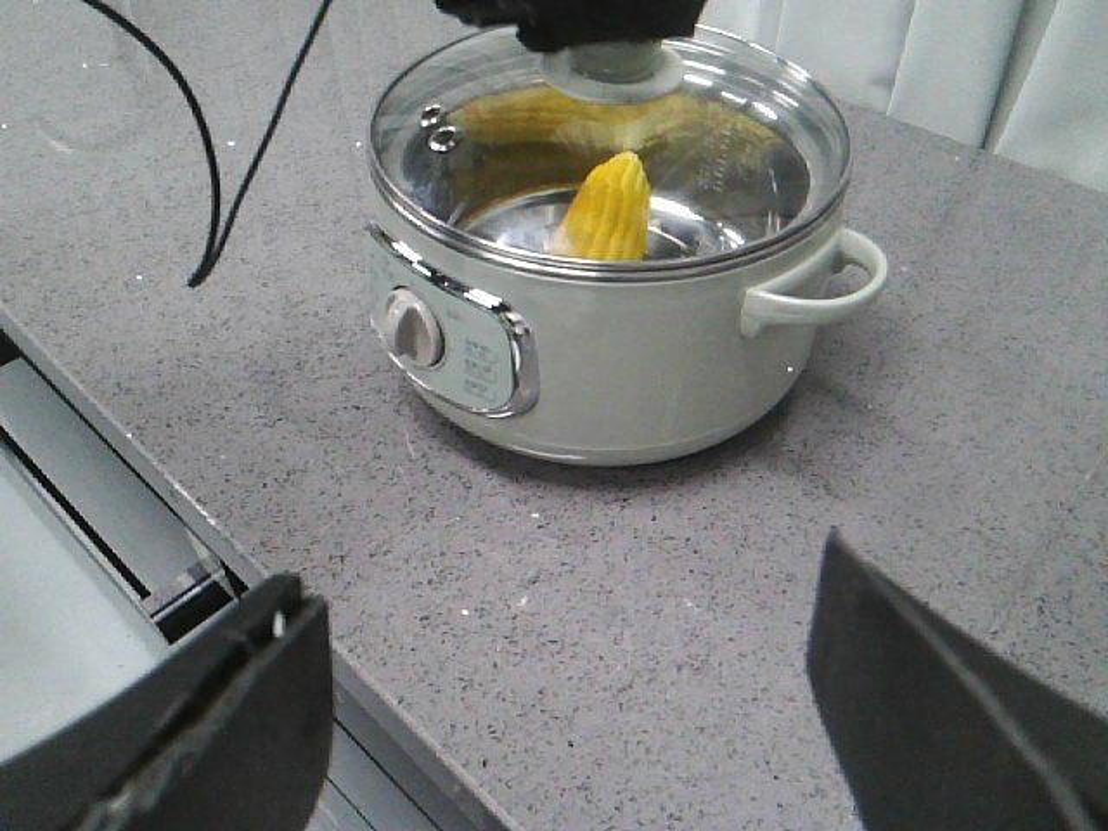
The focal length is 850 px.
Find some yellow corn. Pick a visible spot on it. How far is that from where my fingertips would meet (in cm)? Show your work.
Where the fingertips would meet: at (570, 629), depth ≈ 11.7 cm
Yellow corn: at (606, 220), depth ≈ 45.5 cm
Forward = object depth − fingertip depth = 45.5 − 11.7 = 33.8 cm
Right of the fingertips ≈ 2.8 cm
Down from the fingertips ≈ -12.5 cm
Distance = √(forward² + right² + down²) = √(33.8² + 2.8² + (-12.5)²) = 36.1 cm
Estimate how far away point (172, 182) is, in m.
0.65
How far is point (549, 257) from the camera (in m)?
0.35
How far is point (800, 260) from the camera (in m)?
0.37
